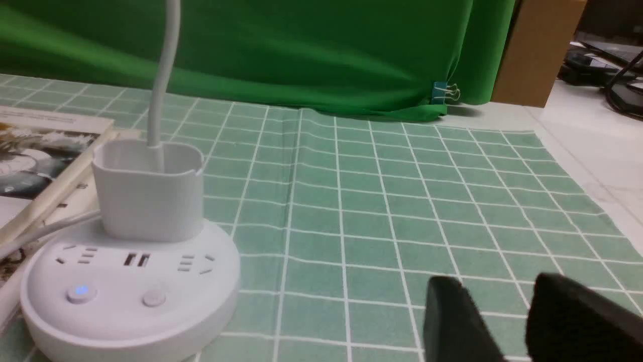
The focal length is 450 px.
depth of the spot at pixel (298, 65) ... 0.657m
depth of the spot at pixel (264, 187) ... 0.462m
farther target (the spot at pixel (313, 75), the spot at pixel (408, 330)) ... the spot at pixel (313, 75)
